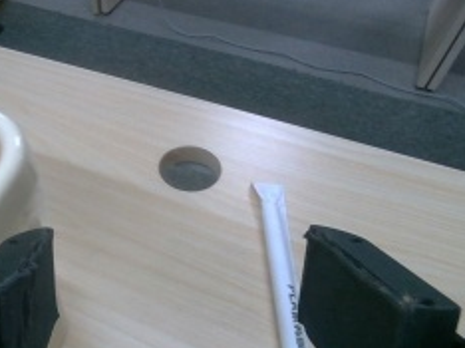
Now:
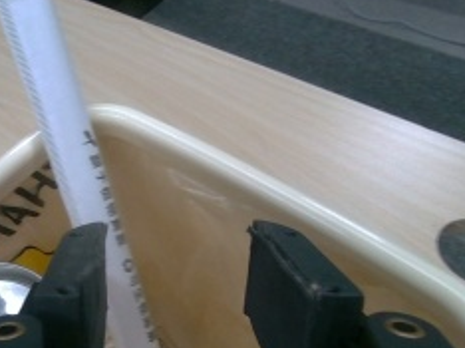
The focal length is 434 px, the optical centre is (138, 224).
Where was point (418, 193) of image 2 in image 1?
[148, 134]
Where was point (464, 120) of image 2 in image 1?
[271, 111]
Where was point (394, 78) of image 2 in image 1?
[214, 82]
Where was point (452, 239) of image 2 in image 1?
[173, 164]
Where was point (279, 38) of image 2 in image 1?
[115, 57]
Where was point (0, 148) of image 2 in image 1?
out of view
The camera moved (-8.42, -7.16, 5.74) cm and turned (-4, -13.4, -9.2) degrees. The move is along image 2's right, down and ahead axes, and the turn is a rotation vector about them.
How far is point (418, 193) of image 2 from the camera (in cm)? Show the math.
In image 1: (148, 134)
Lens distortion: small
With the camera's turn undone = (148, 134) rotated by (4, 13.4, 9.2) degrees = (271, 109)
Disparity in x = 271 − 418 = -147 px
Pixels from centre = 271 − 138 = 133 px
Depth = (focal length × move right − pixels from centre × move ahead) / disparity = (434 × (-8.42) − 133 × 5.74) / (-147) = (-3654.28 − 763.42) / (-147) = -4417.7 / (-147) = 30.1 cm
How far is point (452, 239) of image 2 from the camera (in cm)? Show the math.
In image 1: (173, 164)
Lens distortion: small
With the camera's turn undone = (173, 164) rotated by (4, 13.4, 9.2) degrees = (292, 144)
Disparity in x = 292 − 452 = -160 px
Pixels from centre = 292 − 138 = 154 px
Depth = (focal length × move right − pixels from centre × move ahead) / disparity = (434 × (-8.42) − 154 × 5.74) / (-160) = (-3654.28 − 883.96) / (-160) = -4538.24 / (-160) = 28.4 cm
